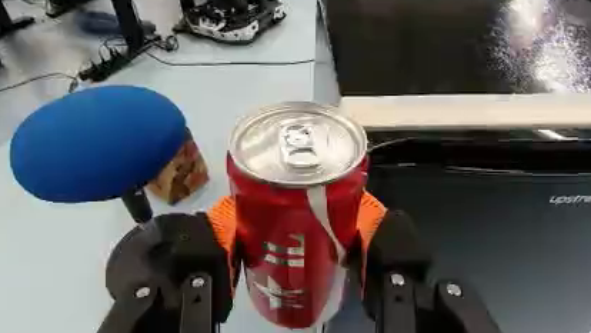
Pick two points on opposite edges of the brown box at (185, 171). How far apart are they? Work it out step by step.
Real span ~ 22.7 cm
Edges: (164, 201), (200, 151)
Span in the image = sqrt((200 - 164)**2 + (201 - 151)**2) = 62 px
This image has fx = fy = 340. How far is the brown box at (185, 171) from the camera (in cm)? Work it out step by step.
Distance from the camera = focal length * real span / span in the image = 340 * 22.7 / 62 = 124.5 cm
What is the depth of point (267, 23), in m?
2.36
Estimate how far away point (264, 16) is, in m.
2.29
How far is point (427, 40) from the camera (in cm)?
46.9
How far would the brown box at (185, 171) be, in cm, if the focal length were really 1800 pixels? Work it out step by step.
Distance from the camera = focal length * real span / span in the image = 1800 * 22.7 / 62 = 659.0 cm
